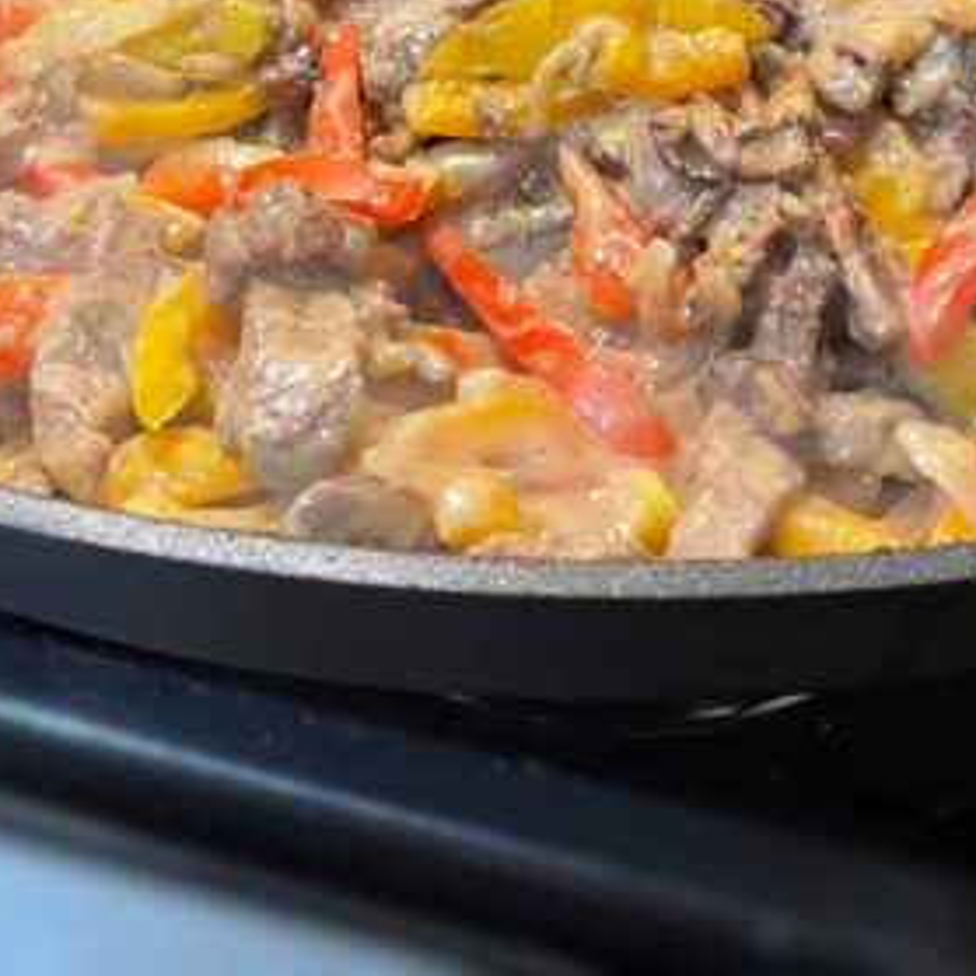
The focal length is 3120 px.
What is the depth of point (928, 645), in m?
0.506
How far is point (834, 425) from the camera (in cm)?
56.7
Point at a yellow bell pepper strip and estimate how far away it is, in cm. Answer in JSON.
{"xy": [578, 5], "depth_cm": 61.7}
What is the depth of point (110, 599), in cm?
51.1
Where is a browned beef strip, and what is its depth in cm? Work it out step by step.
Pixel: (92, 358)
Endpoints: (61, 488), (131, 208)
Size in pixels = √((131 - 61)² + (488 - 208)²) = 289 px
Actual size ≈ 5.3 cm
Distance from the camera = focal length · actual size / size in pixels = 3120 · 5.3 / 289 = 57.2 cm
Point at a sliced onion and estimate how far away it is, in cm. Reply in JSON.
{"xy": [117, 19], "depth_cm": 63.9}
